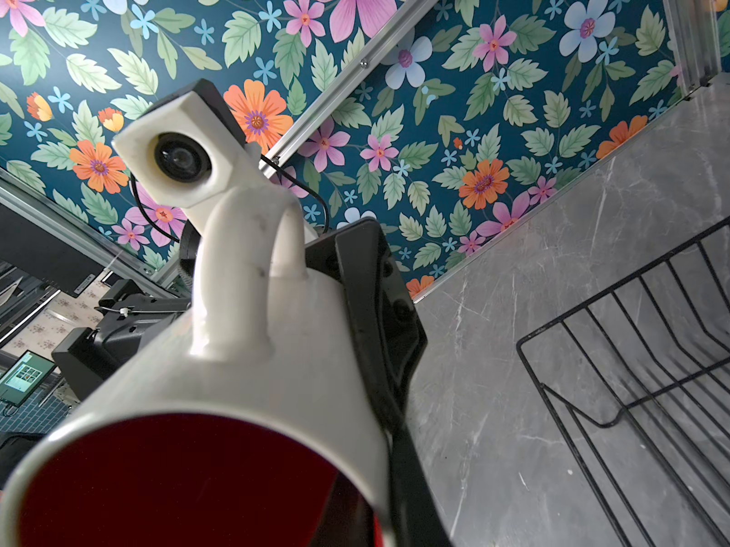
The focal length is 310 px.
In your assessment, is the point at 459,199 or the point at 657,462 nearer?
the point at 657,462

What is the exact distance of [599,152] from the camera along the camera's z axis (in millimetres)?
588

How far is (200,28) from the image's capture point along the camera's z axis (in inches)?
18.22

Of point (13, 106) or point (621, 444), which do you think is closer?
point (621, 444)

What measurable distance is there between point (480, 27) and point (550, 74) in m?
0.151

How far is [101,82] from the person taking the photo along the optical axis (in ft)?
1.625

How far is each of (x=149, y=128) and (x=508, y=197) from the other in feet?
2.124

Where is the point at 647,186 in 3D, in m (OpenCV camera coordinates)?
(0.427, -0.124, 0.442)

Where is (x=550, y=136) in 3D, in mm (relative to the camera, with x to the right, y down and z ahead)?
(356, -248, 568)

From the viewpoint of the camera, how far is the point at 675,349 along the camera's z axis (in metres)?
0.319

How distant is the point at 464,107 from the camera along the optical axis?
1.760 feet

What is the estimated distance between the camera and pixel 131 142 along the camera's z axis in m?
0.125

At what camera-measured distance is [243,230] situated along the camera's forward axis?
0.070m

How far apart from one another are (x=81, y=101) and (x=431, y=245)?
66.6cm

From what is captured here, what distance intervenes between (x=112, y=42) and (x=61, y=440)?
2.066 ft

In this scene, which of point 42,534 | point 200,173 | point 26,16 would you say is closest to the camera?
point 42,534

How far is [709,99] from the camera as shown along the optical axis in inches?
17.63

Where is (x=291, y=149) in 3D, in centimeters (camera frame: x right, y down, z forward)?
(-12.5, -20.3, 53.1)

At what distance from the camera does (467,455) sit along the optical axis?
0.412m

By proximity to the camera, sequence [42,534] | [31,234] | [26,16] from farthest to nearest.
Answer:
1. [31,234]
2. [26,16]
3. [42,534]

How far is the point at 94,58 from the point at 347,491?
2.229ft

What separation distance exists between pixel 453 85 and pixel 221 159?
1.674 feet

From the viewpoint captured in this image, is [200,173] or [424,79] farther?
[424,79]
